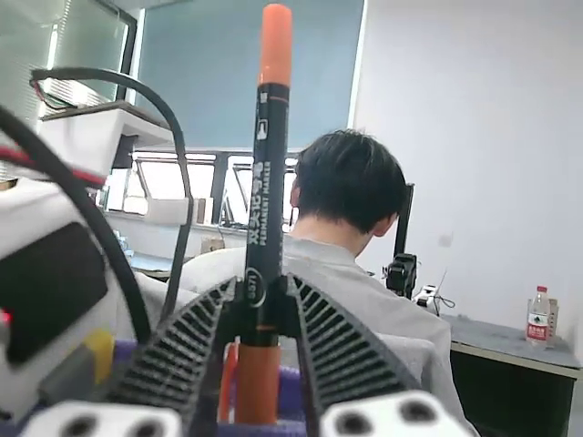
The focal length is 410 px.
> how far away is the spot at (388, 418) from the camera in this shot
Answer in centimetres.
It's about 7.4 cm away.
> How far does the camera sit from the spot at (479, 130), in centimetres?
Looks like 189.3 cm.
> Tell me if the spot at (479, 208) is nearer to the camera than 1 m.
No
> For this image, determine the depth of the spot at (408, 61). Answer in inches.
Roughly 82.6 in from the viewpoint.
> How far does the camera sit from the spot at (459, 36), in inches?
The camera is 78.4 in from the spot at (459, 36).
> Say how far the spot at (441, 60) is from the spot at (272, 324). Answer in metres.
Roughly 2.170 m.
